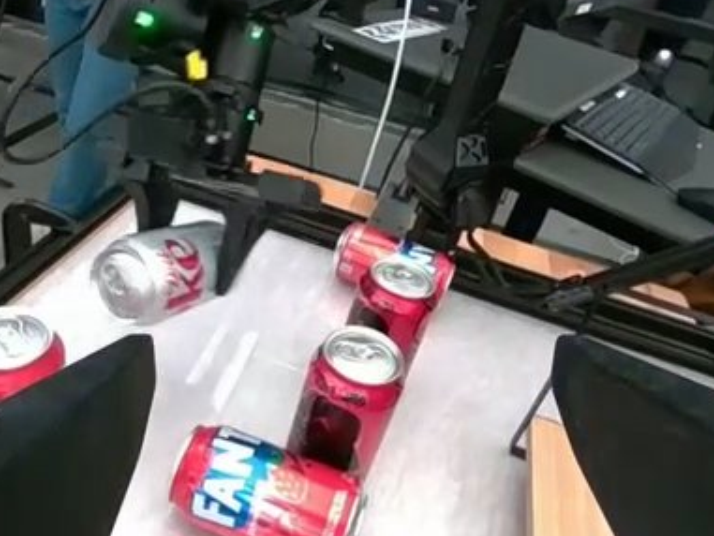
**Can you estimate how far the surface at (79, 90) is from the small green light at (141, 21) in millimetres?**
Measured in 3D, the distance from the small green light at (141, 21) to the surface at (79, 90) is 1423 millimetres.

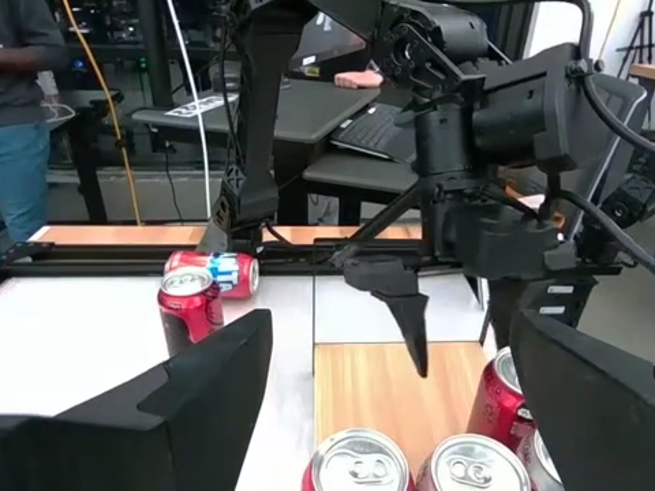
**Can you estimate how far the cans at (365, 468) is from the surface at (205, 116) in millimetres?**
Measured in 3D, the distance from the surface at (205, 116) to the cans at (365, 468) is 931 millimetres.

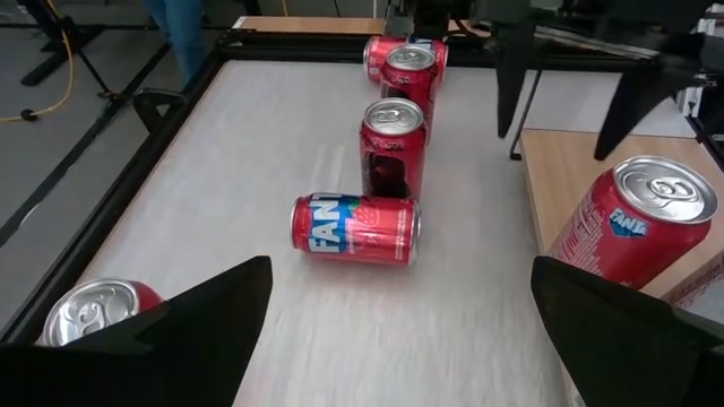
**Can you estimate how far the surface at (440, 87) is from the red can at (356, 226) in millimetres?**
Measured in 3D, the distance from the red can at (356, 226) to the surface at (440, 87) is 336 millimetres.

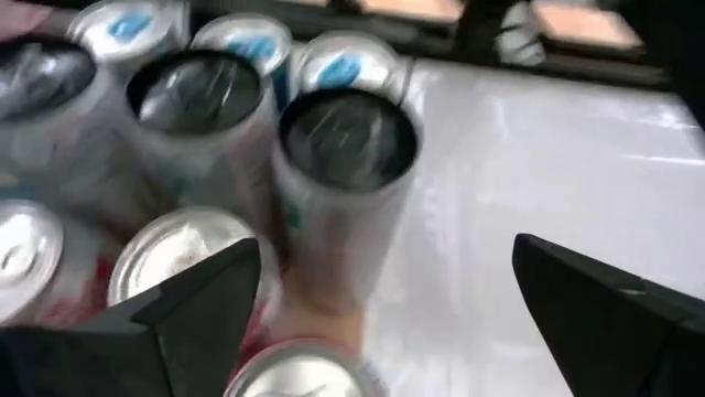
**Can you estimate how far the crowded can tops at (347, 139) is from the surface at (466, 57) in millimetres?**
Measured in 3D, the distance from the surface at (466, 57) to the crowded can tops at (347, 139) is 409 millimetres.

